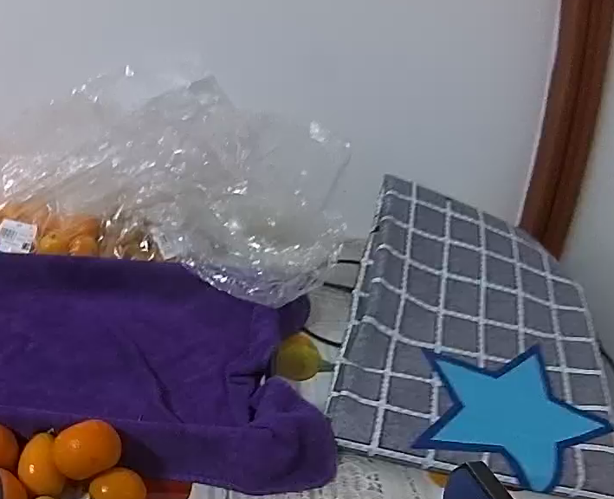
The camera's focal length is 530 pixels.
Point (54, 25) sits 53.3 cm from the camera.
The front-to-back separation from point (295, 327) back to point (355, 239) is 21.3 cm.
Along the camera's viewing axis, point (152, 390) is 36.4 cm out.
